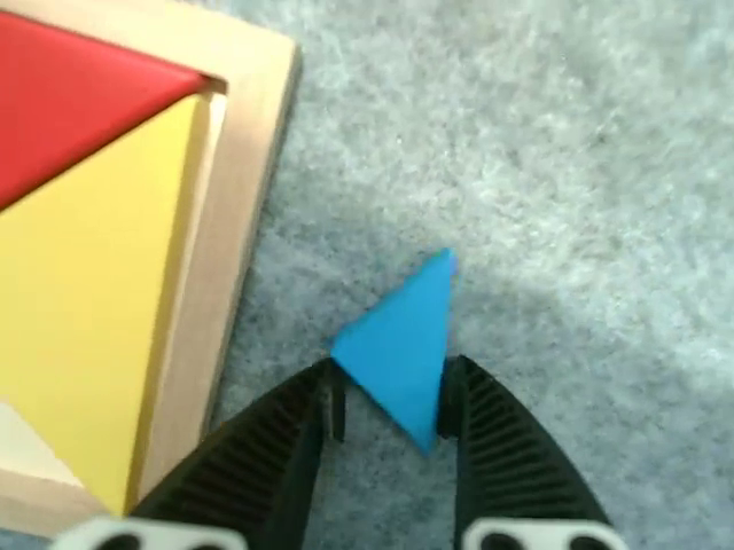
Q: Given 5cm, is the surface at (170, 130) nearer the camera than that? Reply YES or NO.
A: NO
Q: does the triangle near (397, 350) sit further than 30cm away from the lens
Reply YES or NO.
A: NO
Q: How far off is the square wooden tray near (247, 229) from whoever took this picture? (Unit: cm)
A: Its depth is about 10.2cm.
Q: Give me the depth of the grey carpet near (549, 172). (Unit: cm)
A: I'd say 10.8cm.
